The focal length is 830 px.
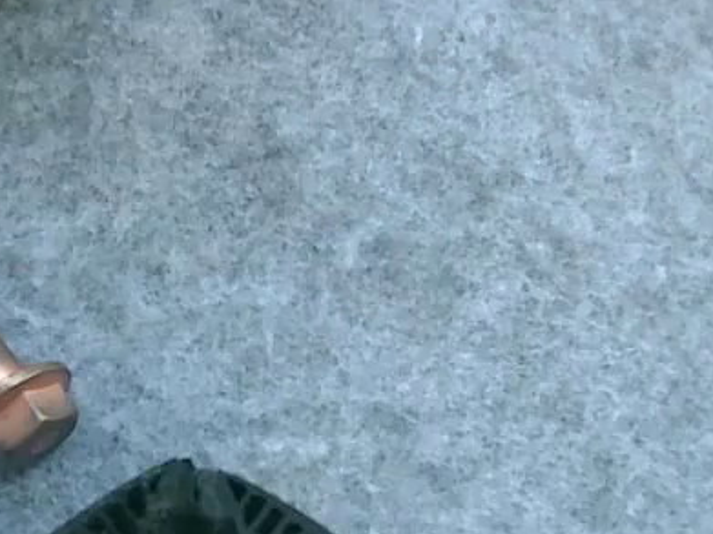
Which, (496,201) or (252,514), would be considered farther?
(496,201)

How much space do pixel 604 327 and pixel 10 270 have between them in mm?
105

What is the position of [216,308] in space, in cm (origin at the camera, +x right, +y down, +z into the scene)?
(-2.5, 0.7, 14.4)

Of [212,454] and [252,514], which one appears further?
[212,454]

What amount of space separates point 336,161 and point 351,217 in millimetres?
11

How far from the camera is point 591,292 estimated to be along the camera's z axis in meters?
0.152

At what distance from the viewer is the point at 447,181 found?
0.154 metres

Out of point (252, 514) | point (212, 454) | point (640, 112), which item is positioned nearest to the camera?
point (252, 514)

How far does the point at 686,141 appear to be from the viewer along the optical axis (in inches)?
6.34

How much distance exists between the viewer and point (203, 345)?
14.2cm

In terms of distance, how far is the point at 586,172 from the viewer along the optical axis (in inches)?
6.20

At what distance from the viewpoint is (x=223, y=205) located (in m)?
0.149

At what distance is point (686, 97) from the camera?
0.536ft

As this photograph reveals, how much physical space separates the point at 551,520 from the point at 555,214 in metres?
0.054

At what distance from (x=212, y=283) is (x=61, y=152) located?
0.037 meters

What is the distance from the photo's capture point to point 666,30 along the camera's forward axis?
0.167 meters

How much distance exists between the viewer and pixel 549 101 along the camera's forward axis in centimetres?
16.0

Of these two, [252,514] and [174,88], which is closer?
[252,514]

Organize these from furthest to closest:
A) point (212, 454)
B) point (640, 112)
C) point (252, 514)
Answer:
point (640, 112) > point (212, 454) > point (252, 514)

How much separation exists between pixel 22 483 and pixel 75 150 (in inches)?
2.36

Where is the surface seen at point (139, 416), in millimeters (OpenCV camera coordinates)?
(-37, 25, 138)

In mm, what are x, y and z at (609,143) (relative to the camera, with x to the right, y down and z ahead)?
(46, -22, 159)

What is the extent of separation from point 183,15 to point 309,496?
0.301ft
